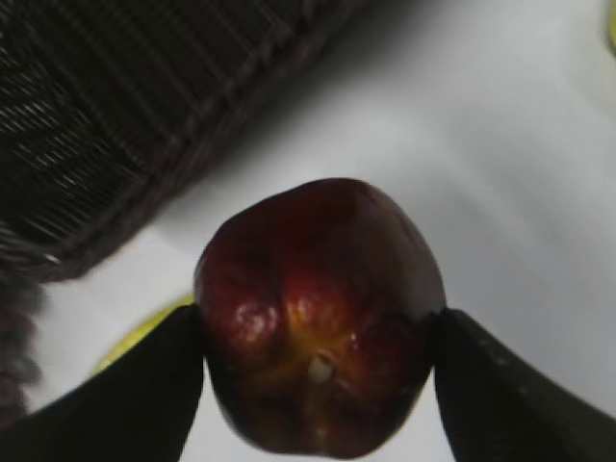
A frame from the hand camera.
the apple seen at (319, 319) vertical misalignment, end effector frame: up: 2 centimeters
